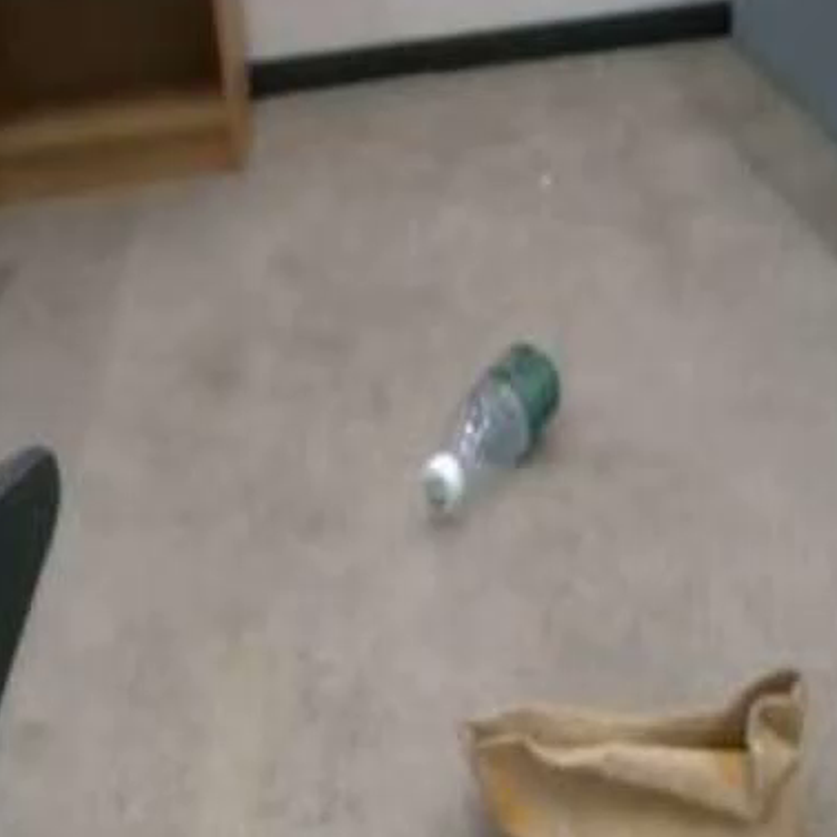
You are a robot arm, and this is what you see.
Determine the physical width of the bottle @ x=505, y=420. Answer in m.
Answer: About 0.061 metres
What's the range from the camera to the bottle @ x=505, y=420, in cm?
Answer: About 87.3 centimetres
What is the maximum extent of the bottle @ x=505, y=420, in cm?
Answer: About 14.5 centimetres
